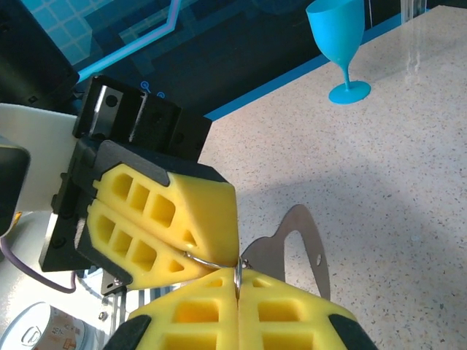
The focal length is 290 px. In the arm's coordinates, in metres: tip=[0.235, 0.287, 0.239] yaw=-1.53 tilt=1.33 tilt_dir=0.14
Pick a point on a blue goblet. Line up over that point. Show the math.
Blue goblet: at (336, 20)
Going straight down, the gripper lands: below the image
Offset right in the image ≈ 0.133 m
Offset up in the image ≈ 0.420 m
Image right, in the arm's axes = (cos(yaw), sin(yaw)) = (cos(-1.53), sin(-1.53)) = (0.041, -0.999)
Image up, in the arm's axes = (-sin(yaw), cos(yaw)) = (0.999, 0.041)
Move = offset right * image right + offset up * image up = 0.133 * (0.041, -0.999) + 0.420 * (0.999, 0.041) = (0.425, -0.116) m
New position = tip + move = (0.235, 0.287) + (0.425, -0.116) = (0.660, 0.171) m
Distance to move = sqrt(0.425^2 + (-0.116)^2) = 0.441 m
Lined up already (within 0.02 m)? 0.441 >= 0.02, so no
